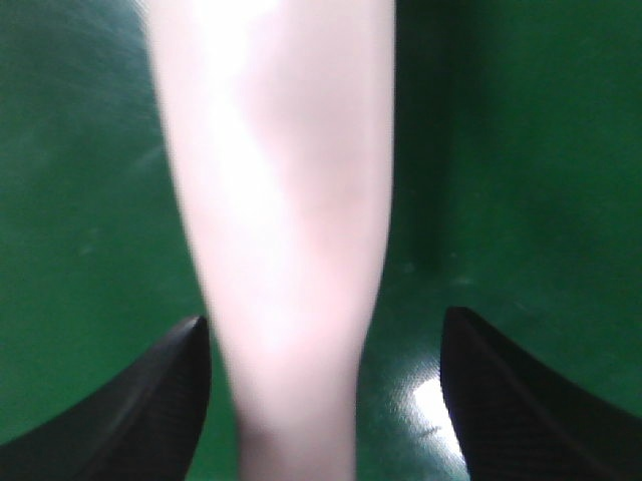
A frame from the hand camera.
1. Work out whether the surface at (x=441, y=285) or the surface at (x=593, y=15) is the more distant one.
surface at (x=441, y=285)
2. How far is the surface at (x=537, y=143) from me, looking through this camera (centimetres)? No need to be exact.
13
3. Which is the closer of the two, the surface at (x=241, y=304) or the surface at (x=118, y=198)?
surface at (x=241, y=304)
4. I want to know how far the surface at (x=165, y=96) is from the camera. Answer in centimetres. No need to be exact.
9
